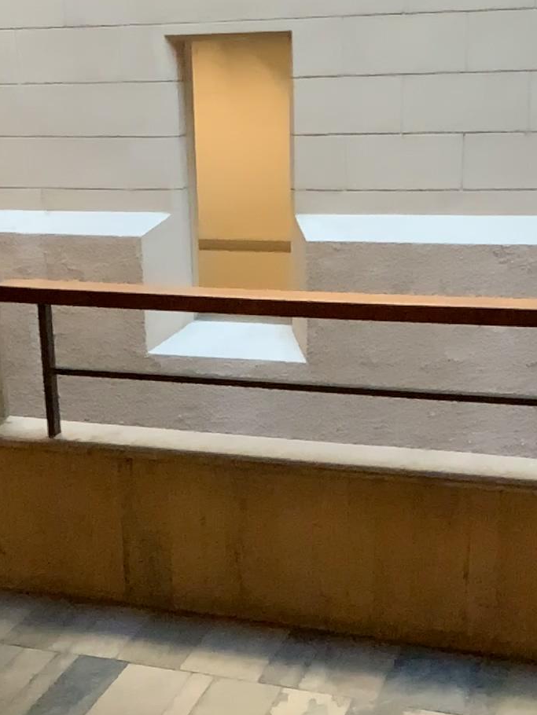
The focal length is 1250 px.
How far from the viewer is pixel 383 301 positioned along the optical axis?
319cm

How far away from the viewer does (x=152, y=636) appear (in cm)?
340

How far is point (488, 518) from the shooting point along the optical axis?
3.23 meters

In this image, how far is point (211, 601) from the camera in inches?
137

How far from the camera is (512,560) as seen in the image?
323 cm

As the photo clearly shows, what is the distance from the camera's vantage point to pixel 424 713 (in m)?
3.00

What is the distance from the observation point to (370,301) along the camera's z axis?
3.20 meters

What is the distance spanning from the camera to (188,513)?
137 inches

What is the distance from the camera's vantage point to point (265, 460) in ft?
11.1
